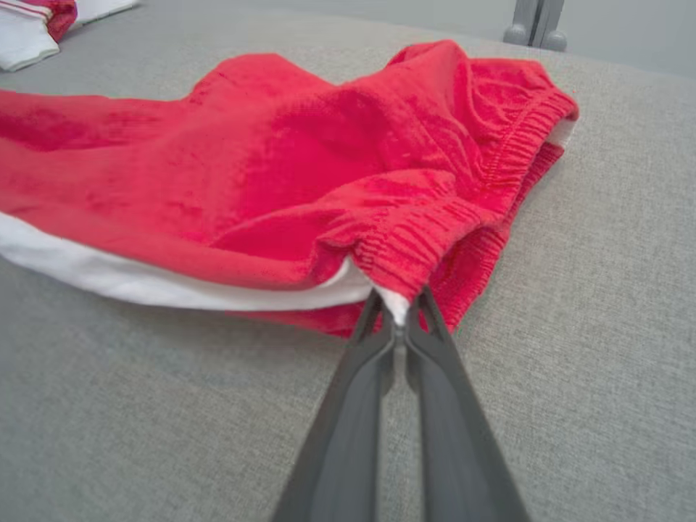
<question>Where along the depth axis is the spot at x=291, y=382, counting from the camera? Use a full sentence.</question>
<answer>Seen from the camera, the spot at x=291, y=382 lies at a depth of 6.6 inches.</answer>
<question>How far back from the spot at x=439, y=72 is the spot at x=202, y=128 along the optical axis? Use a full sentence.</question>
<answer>The spot at x=202, y=128 sits deeper in the scene than the spot at x=439, y=72, by 1.1 inches.</answer>
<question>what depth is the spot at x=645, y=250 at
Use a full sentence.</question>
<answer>The estimated depth of the spot at x=645, y=250 from the camera is 6.8 inches.</answer>
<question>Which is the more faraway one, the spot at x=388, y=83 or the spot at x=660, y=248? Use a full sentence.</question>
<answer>Of the spot at x=388, y=83 and the spot at x=660, y=248, the camera is farther from the spot at x=660, y=248.</answer>
